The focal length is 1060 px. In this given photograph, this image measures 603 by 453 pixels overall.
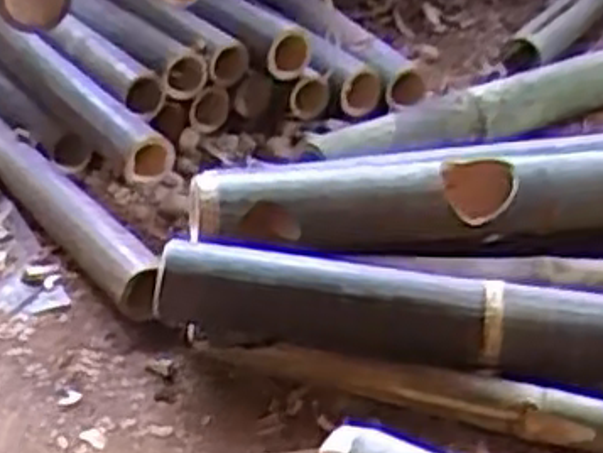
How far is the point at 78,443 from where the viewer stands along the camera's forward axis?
83.9 centimetres

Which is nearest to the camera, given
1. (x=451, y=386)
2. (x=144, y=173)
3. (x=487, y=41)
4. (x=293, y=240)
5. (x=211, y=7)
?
(x=451, y=386)

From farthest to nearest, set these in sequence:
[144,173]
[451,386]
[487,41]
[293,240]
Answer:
1. [487,41]
2. [144,173]
3. [293,240]
4. [451,386]

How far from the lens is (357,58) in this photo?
1399mm

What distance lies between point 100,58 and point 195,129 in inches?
5.66

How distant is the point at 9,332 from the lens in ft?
3.12

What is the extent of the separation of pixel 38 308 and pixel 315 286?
0.28 meters

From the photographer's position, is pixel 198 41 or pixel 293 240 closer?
pixel 293 240

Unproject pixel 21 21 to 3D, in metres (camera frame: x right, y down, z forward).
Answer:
(-0.284, -0.209, 1.058)

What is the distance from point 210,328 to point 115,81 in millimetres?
449

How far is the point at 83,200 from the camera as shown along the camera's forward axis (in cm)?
108.9

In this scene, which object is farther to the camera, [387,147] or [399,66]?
[399,66]

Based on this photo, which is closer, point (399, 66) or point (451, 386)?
point (451, 386)

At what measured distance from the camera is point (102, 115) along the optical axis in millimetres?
1118

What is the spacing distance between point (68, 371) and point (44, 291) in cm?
13.2

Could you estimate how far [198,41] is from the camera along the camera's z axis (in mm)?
1232

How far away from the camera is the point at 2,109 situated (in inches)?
52.72

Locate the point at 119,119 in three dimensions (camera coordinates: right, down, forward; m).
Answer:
(-0.194, -0.115, 1.118)

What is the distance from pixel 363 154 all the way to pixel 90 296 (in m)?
0.33

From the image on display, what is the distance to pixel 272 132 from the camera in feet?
4.44

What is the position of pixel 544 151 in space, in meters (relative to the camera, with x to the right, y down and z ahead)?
(0.237, -0.073, 1.061)

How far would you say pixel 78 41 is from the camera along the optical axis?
1288 mm

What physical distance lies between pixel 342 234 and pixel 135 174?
12.36 inches
